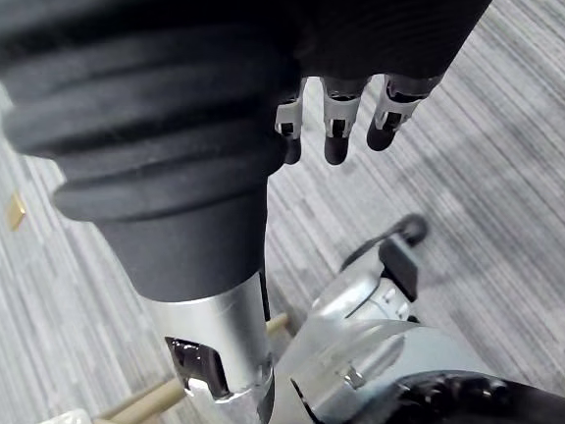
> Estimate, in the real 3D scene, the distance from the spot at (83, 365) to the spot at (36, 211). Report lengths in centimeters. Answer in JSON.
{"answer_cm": 57.5}
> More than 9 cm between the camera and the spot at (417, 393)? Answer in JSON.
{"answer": true}
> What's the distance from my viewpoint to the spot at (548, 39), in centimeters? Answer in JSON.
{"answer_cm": 50.7}
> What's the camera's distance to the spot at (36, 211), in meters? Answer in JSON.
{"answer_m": 1.081}
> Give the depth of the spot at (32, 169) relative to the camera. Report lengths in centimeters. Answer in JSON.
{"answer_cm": 110.4}
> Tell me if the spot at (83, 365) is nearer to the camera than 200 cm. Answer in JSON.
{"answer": true}
